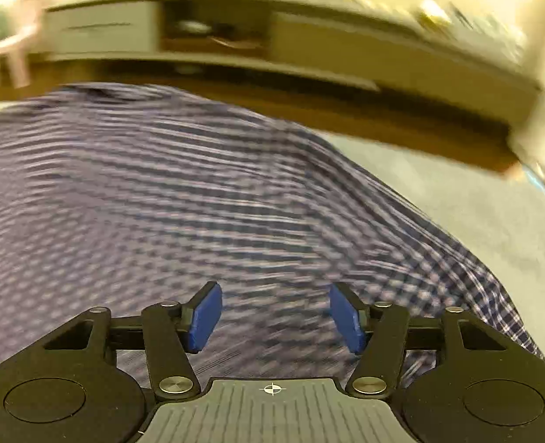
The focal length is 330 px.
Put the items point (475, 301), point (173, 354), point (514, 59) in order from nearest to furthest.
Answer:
point (173, 354) < point (475, 301) < point (514, 59)

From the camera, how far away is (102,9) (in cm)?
107.2

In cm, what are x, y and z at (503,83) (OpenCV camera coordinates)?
(85.7, -51.8, 92.1)

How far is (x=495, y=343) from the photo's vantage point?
0.067m

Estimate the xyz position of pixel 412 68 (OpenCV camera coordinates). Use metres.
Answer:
(0.501, -0.553, 1.016)

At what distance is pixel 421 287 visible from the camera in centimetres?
20.5

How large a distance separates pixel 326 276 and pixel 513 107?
1274 mm

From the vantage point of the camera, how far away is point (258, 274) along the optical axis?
0.672 ft

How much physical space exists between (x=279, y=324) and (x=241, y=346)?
0.084ft

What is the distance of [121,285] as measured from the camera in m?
0.191

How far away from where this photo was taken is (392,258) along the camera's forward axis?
8.65 inches

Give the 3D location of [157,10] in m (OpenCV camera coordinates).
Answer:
(-0.460, -0.840, 1.057)

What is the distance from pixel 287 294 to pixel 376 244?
7.7cm

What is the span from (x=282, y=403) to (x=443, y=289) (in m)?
0.190

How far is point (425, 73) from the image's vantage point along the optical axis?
101.3 centimetres

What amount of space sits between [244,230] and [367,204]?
9.6 cm

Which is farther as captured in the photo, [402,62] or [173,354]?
[402,62]

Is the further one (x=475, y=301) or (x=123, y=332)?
(x=475, y=301)

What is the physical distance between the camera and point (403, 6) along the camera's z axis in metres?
1.098

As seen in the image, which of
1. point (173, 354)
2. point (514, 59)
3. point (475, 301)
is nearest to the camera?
point (173, 354)

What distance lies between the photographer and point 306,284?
202mm

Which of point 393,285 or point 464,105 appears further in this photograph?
point 464,105

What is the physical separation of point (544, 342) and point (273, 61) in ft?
3.995
